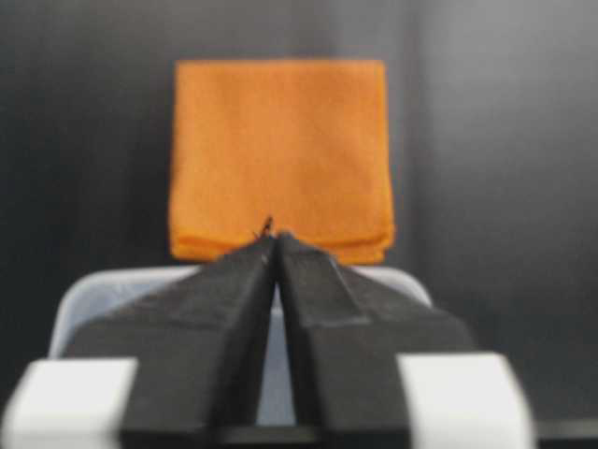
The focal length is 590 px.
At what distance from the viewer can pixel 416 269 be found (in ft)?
1.286

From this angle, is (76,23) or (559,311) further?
(76,23)

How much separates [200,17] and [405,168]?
0.200m

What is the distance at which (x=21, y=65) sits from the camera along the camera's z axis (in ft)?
1.496

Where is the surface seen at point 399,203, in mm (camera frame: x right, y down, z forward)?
(76, -12, 409)

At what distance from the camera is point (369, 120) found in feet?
1.330

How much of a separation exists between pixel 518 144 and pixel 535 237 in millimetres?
69

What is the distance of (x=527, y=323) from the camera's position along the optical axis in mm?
378

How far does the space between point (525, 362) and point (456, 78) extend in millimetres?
208

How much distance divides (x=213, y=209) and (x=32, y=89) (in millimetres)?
179

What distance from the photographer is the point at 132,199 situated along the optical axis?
0.415m

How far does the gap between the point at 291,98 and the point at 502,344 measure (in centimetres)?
21.3

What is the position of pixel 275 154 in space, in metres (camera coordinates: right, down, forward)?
(-0.009, -0.045, 0.404)

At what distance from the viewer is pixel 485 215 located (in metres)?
0.404

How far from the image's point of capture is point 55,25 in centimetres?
46.8

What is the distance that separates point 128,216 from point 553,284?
28.8 cm

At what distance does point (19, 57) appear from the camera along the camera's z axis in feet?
1.505

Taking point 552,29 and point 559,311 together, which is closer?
point 559,311

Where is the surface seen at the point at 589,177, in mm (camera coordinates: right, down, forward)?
(209, -30, 412)

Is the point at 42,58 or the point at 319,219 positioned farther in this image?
the point at 42,58

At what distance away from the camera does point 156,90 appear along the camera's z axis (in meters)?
0.444
